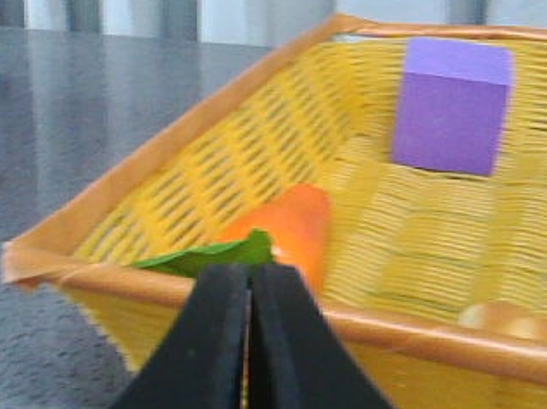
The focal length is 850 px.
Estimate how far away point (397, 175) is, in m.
0.487
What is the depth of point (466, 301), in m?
0.365
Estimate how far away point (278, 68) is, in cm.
47.8
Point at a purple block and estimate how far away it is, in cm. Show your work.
Position in the image: (454, 88)
Endpoints: (442, 169), (463, 42)
Apparent span = sqrt((463 - 442)^2 + (169 - 42)^2) = 129 px
Actual span: about 7.8 cm
Depth = focal length * actual span / apparent span = 850 * 7.8 / 129 = 51.4 cm
